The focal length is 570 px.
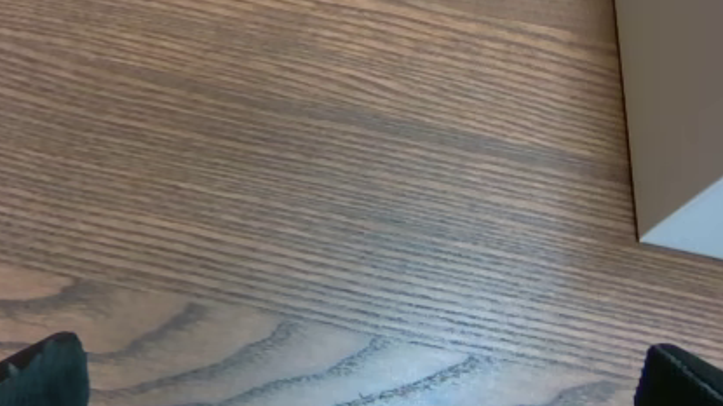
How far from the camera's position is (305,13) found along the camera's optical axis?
0.255 metres

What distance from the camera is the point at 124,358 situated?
7.05 inches

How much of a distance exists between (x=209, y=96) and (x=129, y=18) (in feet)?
0.182

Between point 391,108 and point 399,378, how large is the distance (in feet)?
0.355

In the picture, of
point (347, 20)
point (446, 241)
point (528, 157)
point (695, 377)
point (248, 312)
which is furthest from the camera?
point (347, 20)

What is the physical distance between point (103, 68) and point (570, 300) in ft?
0.665

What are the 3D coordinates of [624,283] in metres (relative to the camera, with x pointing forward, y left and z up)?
(0.213, -0.099, -0.030)

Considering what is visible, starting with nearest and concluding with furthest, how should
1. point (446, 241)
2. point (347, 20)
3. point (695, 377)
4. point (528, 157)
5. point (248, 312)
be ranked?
point (695, 377)
point (248, 312)
point (446, 241)
point (528, 157)
point (347, 20)

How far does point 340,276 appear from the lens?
0.200m

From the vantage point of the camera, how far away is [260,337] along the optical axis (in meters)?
0.187

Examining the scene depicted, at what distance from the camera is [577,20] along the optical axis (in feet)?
0.907

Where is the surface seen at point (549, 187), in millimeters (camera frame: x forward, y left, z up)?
(228, -76, 6)

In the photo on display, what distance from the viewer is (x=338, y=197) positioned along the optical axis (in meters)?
0.214

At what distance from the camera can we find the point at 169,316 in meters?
0.186

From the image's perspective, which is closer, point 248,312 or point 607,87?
point 248,312

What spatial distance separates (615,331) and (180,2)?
0.224 m

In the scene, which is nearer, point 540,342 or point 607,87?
point 540,342

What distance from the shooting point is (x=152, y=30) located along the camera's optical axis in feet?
0.784

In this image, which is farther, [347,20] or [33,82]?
[347,20]

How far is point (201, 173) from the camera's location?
0.693 ft

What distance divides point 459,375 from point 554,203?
8.0 cm

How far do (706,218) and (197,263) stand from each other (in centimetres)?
17.8

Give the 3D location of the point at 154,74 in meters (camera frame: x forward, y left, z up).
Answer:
(0.229, 0.085, 0.053)
